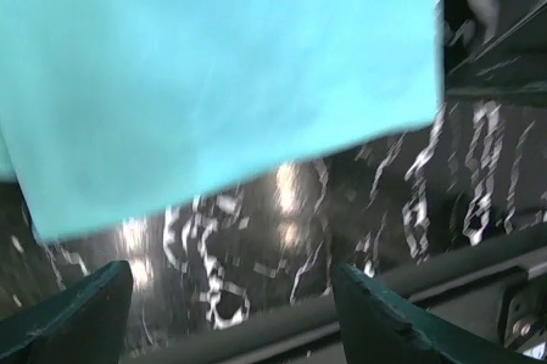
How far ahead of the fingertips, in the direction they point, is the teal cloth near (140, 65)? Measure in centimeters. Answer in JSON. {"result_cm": 9.4}
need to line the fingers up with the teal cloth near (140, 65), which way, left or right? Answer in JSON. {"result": "left"}
